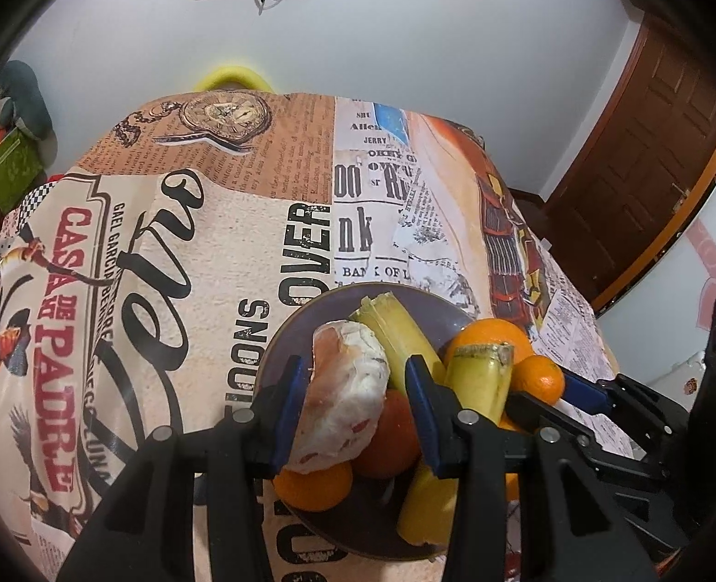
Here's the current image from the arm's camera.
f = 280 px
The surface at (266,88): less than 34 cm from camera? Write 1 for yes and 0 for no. 0
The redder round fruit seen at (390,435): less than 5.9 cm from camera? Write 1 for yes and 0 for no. 0
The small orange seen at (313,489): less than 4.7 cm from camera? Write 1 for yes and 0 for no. 0
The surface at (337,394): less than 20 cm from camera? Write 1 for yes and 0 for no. 1
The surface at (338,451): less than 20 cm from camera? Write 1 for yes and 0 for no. 1
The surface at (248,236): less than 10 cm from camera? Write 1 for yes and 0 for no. 0
